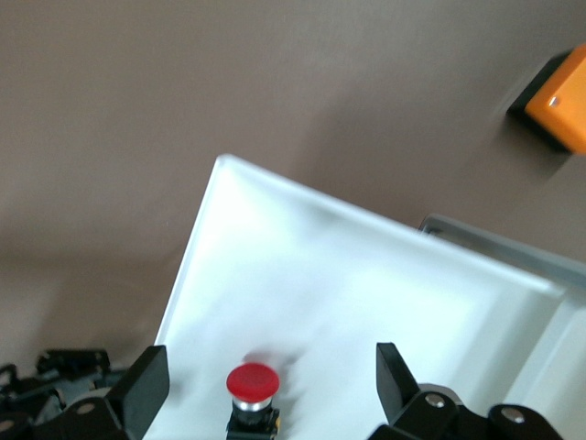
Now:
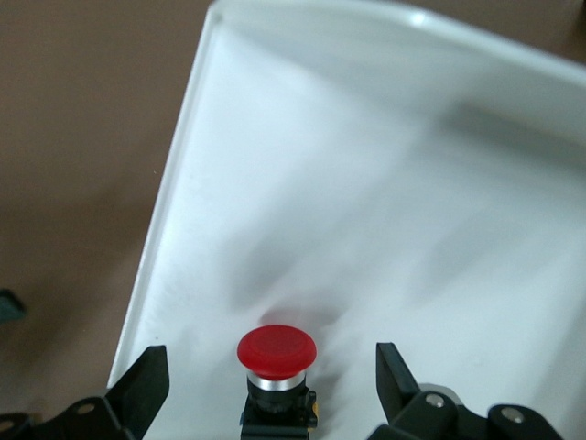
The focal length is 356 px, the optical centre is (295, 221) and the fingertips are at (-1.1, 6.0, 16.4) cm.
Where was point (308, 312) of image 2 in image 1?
[276, 355]
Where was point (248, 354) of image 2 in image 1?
[233, 383]
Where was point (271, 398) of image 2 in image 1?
[247, 414]
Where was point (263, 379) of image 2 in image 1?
[242, 401]
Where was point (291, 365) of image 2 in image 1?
[262, 392]
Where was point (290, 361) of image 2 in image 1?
[262, 389]
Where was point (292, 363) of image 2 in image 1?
[263, 391]
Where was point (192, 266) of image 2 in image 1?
[198, 321]
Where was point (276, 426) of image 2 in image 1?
[251, 433]
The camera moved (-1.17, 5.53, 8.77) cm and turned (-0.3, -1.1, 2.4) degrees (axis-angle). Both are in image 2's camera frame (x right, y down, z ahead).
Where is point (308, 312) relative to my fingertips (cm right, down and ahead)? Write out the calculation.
In image 1: (276, 355)
Lens distortion: small
Without the rotation = (276, 355) rotated by (0.3, 1.1, -2.4) degrees = (288, 353)
Parallax in y = 353 - 312 = 41 px
Pixels from centre = 353 - 221 = 132 px
Depth = (focal length * move down - pixels from centre * move ahead) / parallax = (356 * 5.53 - 132 * 8.77) / 41 = (1968.68 - 1157.64) / 41 = 811.04 / 41 = 19.8 cm
Right of the camera = (x - centre x) * depth / focal length = (308 - 295) * 19.8 / 356 = 0.7 cm
Down from the camera = (y - centre y) * depth / focal length = (312 - 221) * 19.8 / 356 = 5.1 cm
From the fingertips = (right, down, depth) - fingertips = (0.7, 5.1, 19.8) - (-1.1, 6.0, 16.4) = (1.8, -0.9, 3.4) cm
Would closing now pinch that exact spot? no
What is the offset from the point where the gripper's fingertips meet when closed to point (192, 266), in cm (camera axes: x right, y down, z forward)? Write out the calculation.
In image 1: (198, 321)
Lens distortion: small
Without the rotation = (198, 321) rotated by (0.3, 1.1, -2.4) degrees = (210, 322)
Parallax in y = 322 - 266 = 56 px
Pixels from centre = 322 - 221 = 101 px
Depth = (focal length * move down - pixels from centre * move ahead) / parallax = (356 * 5.53 - 101 * 8.77) / 56 = (1968.68 - 885.77) / 56 = 1082.91 / 56 = 19.3 cm
Right of the camera = (x - centre x) * depth / focal length = (192 - 295) * 19.3 / 356 = -5.6 cm
Down from the camera = (y - centre y) * depth / focal length = (266 - 221) * 19.3 / 356 = 2.4 cm
From the fingertips = (right, down, depth) - fingertips = (-5.6, 2.4, 19.3) - (-1.1, 6.0, 16.4) = (-4.5, -3.6, 2.9) cm
Would closing now pinch that exact spot? no
